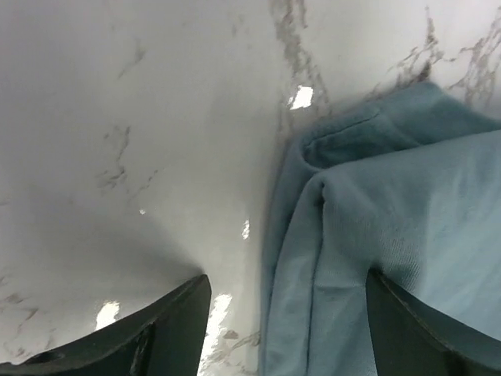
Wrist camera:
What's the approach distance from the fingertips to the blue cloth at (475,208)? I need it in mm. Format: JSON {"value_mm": 25}
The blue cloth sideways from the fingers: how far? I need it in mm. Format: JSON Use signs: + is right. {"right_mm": 76}
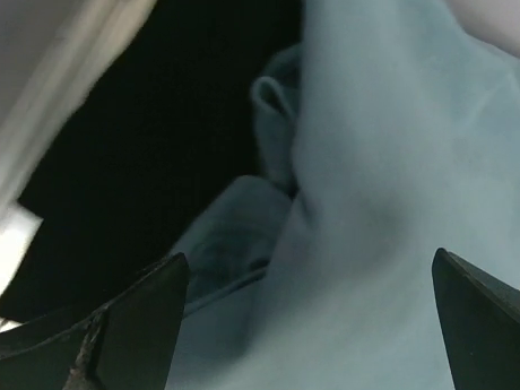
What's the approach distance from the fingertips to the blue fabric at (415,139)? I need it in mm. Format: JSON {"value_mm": 66}
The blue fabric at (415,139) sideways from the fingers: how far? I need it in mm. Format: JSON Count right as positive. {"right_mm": 47}
